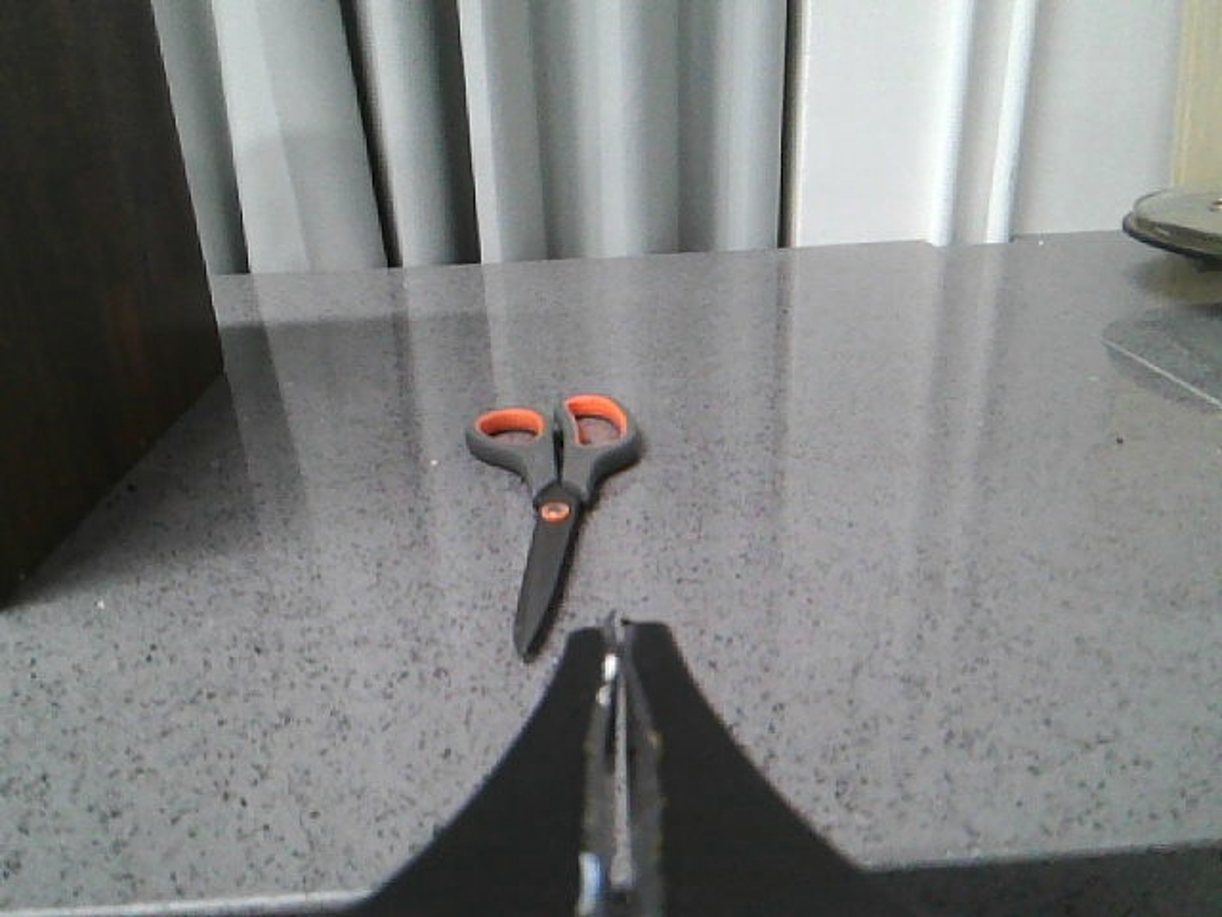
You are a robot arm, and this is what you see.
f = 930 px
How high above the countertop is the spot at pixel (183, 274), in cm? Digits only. 6.4
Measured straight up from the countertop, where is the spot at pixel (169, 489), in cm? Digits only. 0.0
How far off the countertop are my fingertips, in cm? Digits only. 10.0
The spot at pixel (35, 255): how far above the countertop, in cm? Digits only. 10.4
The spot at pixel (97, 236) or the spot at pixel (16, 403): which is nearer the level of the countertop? spot at pixel (16, 403)
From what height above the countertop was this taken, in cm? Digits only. 17.6
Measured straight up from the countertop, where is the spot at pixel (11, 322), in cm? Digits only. 8.5
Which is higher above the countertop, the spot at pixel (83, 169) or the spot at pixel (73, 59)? spot at pixel (73, 59)
